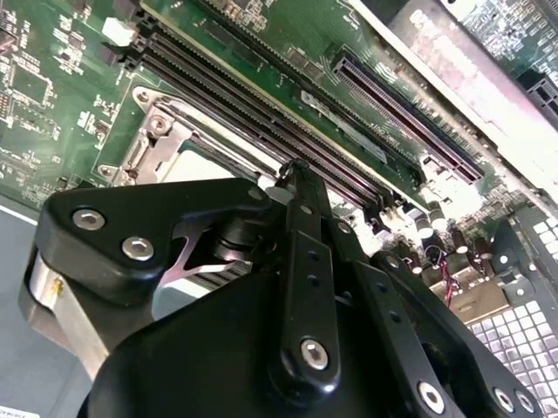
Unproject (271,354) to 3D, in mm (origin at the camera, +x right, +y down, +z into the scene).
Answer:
(-1, 29, 66)

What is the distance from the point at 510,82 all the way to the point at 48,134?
0.656 ft

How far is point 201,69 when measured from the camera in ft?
0.469

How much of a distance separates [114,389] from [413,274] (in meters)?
0.097

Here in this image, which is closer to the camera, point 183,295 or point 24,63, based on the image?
point 24,63

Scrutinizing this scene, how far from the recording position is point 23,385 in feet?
0.555

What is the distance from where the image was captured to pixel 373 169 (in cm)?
13.8

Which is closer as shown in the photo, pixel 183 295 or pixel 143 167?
pixel 143 167

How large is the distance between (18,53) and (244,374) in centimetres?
17.0

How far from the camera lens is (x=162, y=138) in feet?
0.539

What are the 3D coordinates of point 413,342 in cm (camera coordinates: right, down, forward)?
(3.1, 3.1, 7.9)

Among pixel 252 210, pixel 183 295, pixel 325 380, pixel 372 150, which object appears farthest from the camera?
pixel 183 295

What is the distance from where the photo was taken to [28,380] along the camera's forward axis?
0.171 m

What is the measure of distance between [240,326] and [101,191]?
47 mm

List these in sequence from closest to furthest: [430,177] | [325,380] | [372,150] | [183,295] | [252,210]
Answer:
[325,380] → [252,210] → [372,150] → [430,177] → [183,295]

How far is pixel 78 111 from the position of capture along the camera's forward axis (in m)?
0.167

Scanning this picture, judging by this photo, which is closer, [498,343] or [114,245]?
[114,245]

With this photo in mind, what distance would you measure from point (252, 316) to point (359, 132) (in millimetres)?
103

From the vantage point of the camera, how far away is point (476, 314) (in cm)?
19.7

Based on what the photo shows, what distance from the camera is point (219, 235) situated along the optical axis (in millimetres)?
110

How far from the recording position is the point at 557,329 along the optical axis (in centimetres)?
16.0

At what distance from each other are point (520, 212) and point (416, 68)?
6.06 inches

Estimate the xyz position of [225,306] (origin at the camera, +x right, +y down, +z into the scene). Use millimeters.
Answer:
(-11, 22, 75)
